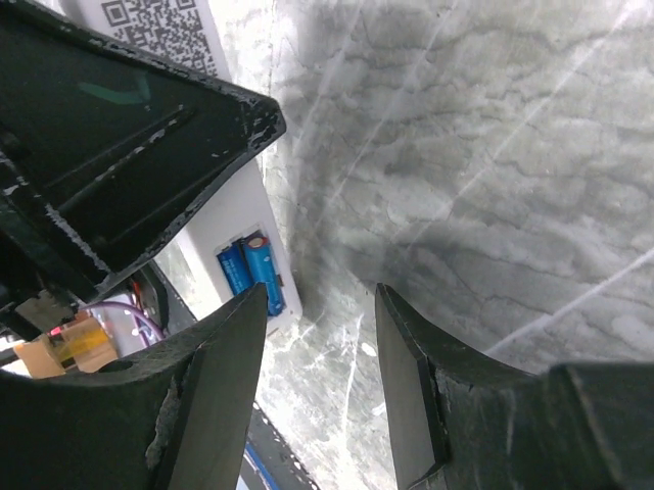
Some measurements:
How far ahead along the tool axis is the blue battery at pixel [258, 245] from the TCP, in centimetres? Approx. 2.0 centimetres.
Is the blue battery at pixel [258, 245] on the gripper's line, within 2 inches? yes
